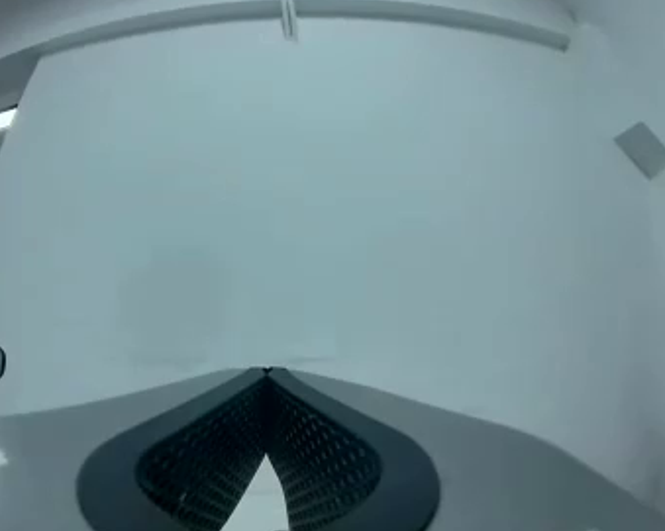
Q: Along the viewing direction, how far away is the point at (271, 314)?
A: 59.6 centimetres
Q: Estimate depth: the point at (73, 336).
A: 51.7 centimetres
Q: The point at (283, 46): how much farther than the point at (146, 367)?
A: 21.4 centimetres
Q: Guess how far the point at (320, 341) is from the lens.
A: 60.0 centimetres
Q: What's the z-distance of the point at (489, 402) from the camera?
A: 62.2 centimetres
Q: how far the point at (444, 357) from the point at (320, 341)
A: 26.6 centimetres
